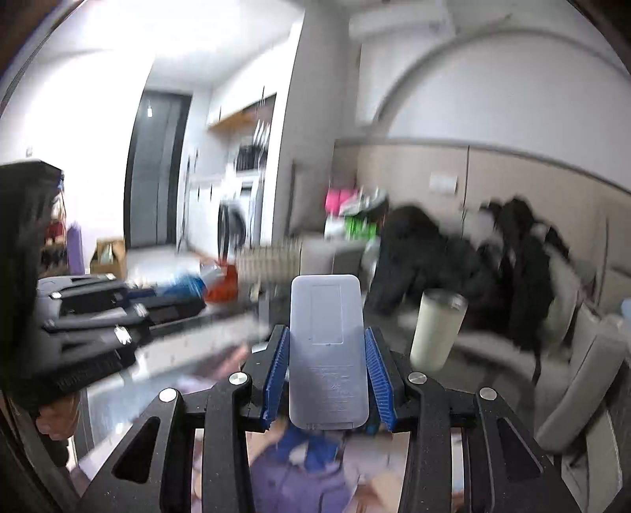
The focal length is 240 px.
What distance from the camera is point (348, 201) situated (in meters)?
1.451

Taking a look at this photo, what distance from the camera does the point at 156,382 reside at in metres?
0.272

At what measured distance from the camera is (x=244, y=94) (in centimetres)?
188.9

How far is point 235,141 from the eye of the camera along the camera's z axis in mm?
2714

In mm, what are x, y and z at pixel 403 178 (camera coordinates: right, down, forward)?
(501, -622, 1448)

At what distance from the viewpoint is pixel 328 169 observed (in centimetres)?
177.6

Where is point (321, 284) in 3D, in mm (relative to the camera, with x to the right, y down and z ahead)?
(-3, 6, 139)

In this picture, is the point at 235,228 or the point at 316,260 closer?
the point at 316,260

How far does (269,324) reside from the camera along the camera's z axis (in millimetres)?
518

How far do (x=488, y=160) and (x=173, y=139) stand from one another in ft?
10.874

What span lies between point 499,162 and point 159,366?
1.671 m

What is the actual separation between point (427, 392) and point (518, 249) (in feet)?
2.824

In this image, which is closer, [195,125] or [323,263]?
[323,263]

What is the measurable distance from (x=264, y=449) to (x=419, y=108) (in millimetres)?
1853

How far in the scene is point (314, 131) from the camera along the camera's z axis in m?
1.549

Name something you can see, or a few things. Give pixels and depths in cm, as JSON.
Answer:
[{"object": "white remote control", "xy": [327, 347], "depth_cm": 11.8}]

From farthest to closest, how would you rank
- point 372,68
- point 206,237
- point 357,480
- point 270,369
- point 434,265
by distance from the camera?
point 206,237 → point 372,68 → point 434,265 → point 357,480 → point 270,369

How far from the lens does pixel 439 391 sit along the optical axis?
7.0cm
